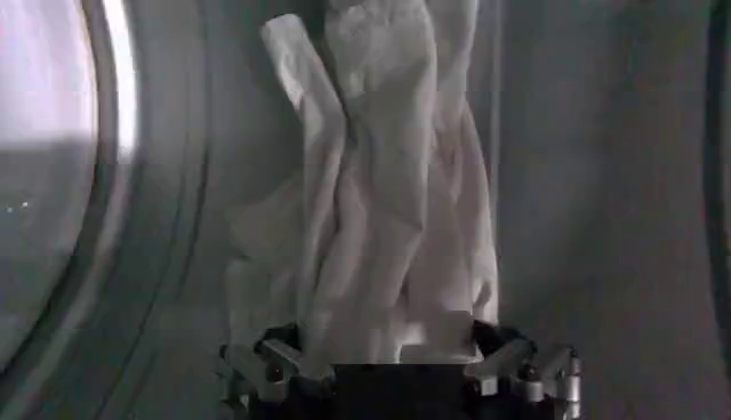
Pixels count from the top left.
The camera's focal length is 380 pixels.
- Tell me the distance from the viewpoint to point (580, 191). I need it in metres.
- 0.263 metres
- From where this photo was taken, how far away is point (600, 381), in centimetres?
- 23.4 centimetres
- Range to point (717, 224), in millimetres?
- 248 millimetres
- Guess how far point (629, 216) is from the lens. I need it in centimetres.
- 25.5 centimetres
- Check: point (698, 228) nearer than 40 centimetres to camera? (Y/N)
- Y
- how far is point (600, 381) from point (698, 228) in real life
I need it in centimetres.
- 12.3 centimetres
